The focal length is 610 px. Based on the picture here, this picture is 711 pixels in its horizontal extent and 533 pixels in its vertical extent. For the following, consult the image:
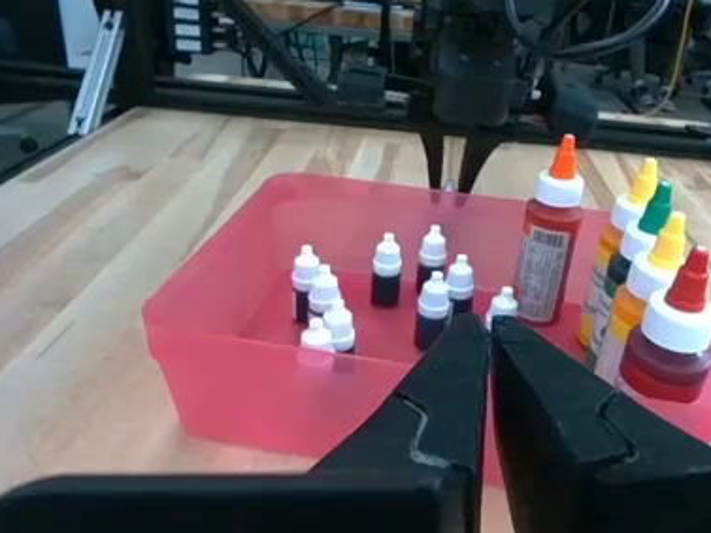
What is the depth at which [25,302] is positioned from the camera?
0.398m

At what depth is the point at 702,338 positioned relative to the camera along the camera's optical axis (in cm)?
22.2

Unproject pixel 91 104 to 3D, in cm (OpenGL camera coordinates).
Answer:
(-28.2, 17.6, -70.5)

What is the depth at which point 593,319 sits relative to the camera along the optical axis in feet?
1.135

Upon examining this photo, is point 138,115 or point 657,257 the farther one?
point 138,115

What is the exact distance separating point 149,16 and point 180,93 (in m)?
0.092

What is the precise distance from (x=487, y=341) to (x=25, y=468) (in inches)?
10.32

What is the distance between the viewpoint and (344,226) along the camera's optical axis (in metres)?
0.396

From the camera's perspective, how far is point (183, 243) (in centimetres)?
47.0

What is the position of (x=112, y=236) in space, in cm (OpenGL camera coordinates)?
(-17.5, 2.2, -47.9)

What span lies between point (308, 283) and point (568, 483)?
11.65 inches

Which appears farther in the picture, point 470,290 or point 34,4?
point 34,4

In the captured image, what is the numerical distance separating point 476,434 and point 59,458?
0.274 m

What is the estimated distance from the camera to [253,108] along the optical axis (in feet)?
2.508

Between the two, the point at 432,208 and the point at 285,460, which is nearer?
the point at 285,460

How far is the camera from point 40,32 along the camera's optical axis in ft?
9.210

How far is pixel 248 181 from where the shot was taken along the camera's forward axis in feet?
1.900
